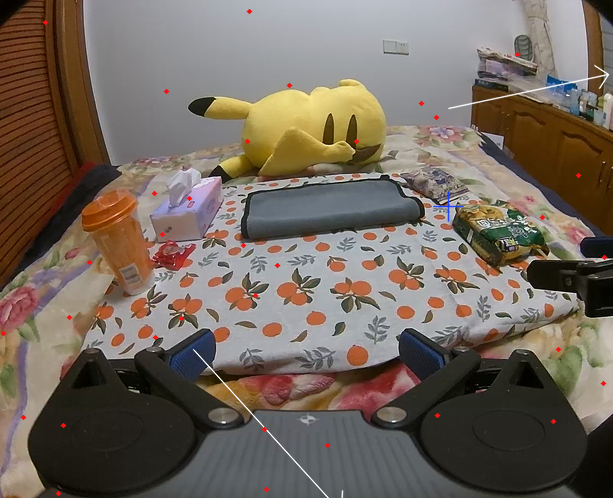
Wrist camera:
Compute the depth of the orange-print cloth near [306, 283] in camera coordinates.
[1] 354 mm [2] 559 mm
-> 1
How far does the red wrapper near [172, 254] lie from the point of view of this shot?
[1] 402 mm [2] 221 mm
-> 1
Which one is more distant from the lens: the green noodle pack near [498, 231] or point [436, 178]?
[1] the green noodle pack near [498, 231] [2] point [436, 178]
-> 2
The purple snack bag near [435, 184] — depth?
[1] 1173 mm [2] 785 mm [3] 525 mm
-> 3
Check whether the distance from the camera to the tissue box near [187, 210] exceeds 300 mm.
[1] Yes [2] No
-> 1
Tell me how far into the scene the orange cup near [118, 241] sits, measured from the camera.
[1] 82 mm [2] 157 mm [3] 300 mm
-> 3
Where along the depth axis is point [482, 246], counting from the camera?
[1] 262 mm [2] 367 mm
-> 2
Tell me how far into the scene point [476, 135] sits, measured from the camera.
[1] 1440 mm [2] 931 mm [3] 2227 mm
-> 2
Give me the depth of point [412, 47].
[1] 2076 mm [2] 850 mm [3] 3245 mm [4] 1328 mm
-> 4
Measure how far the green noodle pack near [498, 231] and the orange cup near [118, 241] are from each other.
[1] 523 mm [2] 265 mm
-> 1
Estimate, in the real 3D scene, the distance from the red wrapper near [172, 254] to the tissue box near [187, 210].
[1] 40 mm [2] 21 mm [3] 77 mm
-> 3
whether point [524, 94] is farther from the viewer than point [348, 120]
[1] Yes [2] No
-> 1
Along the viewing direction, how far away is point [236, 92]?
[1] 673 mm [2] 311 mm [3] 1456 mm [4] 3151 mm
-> 3
